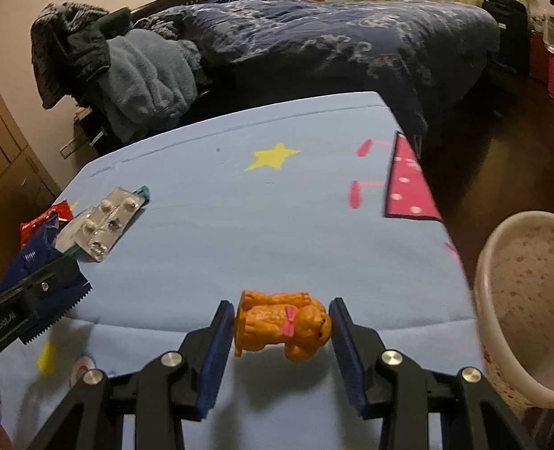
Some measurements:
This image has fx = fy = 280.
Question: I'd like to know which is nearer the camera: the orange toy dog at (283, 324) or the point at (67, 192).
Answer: The orange toy dog at (283, 324).

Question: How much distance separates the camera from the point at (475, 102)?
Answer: 118.6 cm.

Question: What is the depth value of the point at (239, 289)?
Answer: 16.1 cm.

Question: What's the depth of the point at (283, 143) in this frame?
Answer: 27.1 cm.

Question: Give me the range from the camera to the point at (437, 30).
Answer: 47.2 cm.

